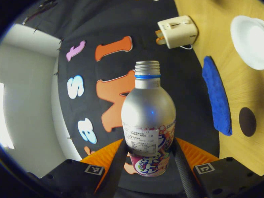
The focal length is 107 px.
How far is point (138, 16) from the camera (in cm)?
50.7
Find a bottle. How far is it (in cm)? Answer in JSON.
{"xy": [148, 115], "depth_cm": 9.7}
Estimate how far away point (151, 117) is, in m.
0.097
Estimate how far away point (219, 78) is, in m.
0.330
